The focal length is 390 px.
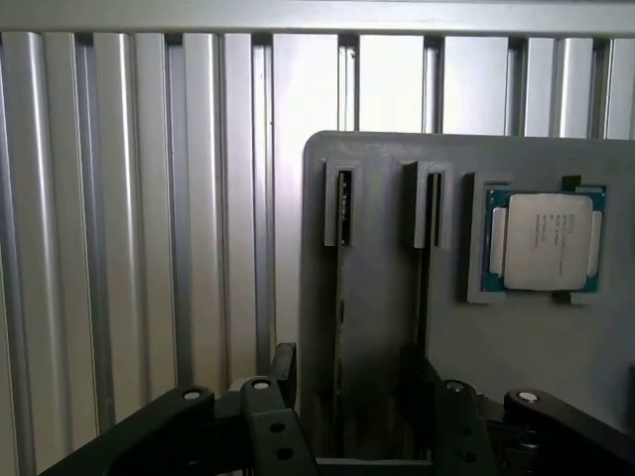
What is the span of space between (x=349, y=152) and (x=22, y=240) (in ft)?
0.524

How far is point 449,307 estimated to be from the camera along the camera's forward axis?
18.3 centimetres

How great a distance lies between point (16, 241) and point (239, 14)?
0.493 ft

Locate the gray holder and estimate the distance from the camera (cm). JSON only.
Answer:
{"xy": [387, 158], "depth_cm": 17.7}

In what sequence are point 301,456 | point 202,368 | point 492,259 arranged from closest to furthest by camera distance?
point 301,456 → point 492,259 → point 202,368

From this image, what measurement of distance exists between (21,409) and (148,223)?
11.3 centimetres

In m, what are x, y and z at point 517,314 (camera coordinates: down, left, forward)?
(0.034, -0.095, 0.184)

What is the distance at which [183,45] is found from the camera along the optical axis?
0.179m

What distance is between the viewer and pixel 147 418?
8.7cm

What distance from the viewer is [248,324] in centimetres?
19.0

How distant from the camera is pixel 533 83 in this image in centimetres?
18.4

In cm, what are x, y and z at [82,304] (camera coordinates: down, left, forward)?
(3.0, 11.3, 18.7)

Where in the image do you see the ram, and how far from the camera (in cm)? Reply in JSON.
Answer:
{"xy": [342, 213], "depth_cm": 15.7}

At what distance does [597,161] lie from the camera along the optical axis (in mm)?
179

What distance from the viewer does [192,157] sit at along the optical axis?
0.182 m

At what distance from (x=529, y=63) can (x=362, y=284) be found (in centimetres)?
13.1

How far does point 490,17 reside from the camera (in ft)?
0.590

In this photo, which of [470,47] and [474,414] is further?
[470,47]

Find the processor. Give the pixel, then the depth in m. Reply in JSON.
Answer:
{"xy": [545, 241], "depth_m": 0.168}

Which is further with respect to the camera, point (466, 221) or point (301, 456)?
point (466, 221)
